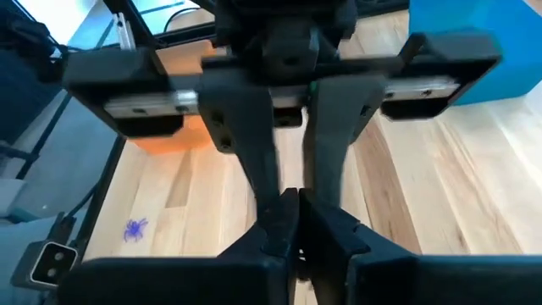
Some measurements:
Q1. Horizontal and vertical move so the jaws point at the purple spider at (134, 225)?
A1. left 20.1 centimeters; down 16.3 centimeters

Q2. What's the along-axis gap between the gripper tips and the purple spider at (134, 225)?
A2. 20.9 centimeters

